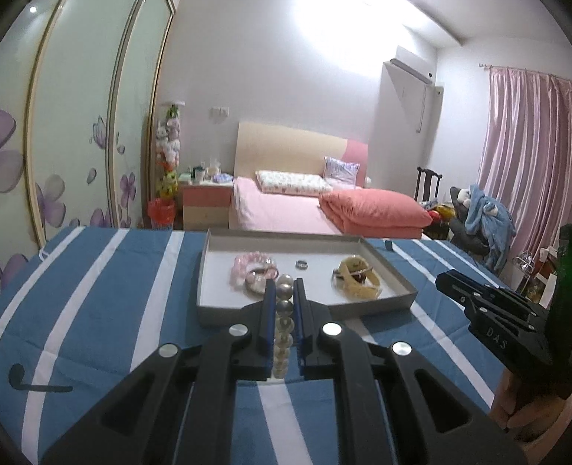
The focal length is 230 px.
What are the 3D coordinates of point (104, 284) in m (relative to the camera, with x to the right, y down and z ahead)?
(-0.271, 0.079, 0.255)

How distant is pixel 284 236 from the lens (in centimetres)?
45.0

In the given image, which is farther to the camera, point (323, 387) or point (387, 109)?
point (387, 109)

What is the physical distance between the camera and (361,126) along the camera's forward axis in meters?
2.352

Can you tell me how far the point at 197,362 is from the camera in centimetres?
6.2

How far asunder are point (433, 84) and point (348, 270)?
11.731 ft

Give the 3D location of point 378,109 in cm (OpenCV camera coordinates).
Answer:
(111.8, -148.1, 231.0)

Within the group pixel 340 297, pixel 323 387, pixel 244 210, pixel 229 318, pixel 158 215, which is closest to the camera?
pixel 323 387

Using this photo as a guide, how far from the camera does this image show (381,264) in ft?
1.368

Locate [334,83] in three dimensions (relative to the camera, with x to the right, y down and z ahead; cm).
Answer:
(52.6, -161.8, 206.4)

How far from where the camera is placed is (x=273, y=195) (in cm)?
185.6

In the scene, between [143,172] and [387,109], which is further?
[387,109]

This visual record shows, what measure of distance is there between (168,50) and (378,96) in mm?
2400

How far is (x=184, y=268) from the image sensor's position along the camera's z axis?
1.119 feet

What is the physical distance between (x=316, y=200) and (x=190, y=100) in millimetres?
1539

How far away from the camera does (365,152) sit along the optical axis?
2.422 m

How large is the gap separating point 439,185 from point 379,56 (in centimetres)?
181.1

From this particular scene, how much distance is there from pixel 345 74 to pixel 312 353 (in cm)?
275.1

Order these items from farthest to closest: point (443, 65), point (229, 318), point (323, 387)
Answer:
point (443, 65)
point (229, 318)
point (323, 387)

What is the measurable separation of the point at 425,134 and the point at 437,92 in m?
0.728

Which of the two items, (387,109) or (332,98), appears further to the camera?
(387,109)

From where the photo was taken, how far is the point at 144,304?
0.817 ft

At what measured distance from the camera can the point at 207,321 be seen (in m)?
0.240
